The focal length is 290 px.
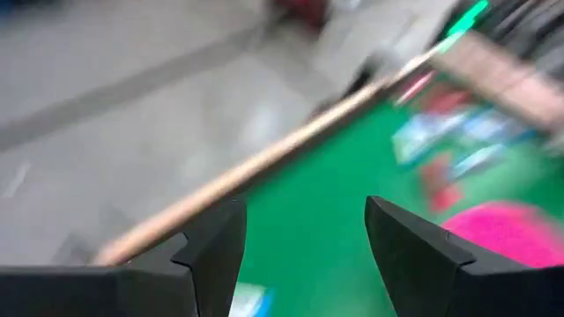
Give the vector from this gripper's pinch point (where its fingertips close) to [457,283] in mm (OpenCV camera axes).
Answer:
(26, 6, -51)

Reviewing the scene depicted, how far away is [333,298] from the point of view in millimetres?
370

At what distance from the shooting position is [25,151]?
1431 millimetres

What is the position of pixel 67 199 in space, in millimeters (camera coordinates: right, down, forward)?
(-1000, 176, 1305)

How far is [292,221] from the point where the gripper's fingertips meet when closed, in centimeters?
32.4

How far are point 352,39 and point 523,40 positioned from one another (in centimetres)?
119.7

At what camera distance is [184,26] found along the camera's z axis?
219.5 cm

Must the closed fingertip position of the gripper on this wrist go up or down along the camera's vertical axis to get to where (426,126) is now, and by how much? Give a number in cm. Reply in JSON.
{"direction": "up", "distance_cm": 8.8}

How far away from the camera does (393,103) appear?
1.960 feet

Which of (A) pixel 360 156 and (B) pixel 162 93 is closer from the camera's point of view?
(A) pixel 360 156

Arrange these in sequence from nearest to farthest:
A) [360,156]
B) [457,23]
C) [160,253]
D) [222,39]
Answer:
[160,253] → [360,156] → [457,23] → [222,39]

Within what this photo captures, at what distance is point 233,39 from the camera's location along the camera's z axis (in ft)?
7.085

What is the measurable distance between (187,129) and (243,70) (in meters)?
0.625

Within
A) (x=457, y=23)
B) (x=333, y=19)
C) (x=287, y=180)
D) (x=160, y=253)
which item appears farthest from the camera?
(x=333, y=19)

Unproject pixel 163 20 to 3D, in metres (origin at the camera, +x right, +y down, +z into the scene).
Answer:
(-0.940, -1.100, 2.213)

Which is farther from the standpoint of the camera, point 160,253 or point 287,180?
point 287,180

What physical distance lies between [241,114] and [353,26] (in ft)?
4.627

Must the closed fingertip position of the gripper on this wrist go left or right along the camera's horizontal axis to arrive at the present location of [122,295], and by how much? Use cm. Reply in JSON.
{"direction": "left", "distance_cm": 3.1}

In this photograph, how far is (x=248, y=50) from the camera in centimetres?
209.7

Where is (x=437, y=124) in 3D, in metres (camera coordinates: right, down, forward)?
(0.306, -0.073, 0.565)

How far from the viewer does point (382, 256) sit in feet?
0.299

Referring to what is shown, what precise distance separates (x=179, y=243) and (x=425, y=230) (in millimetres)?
63

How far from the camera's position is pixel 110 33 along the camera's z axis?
6.757ft

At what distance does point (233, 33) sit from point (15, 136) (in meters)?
1.509

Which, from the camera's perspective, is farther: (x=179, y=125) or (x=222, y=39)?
(x=222, y=39)

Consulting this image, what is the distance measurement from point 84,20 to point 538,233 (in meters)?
2.767

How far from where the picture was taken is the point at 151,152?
4.914 feet
